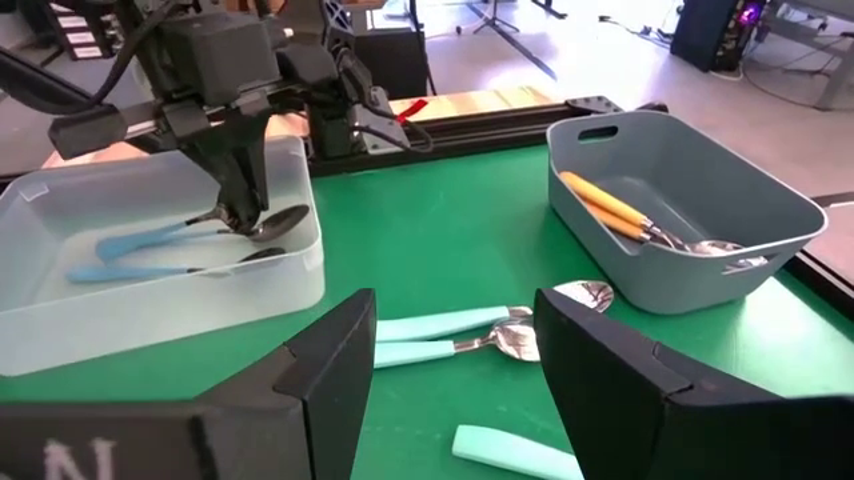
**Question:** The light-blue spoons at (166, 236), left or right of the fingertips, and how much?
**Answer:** Left 10.0 inches

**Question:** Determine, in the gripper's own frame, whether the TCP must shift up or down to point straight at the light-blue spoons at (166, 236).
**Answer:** Down

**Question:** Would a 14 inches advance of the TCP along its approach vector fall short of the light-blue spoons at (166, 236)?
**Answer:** No

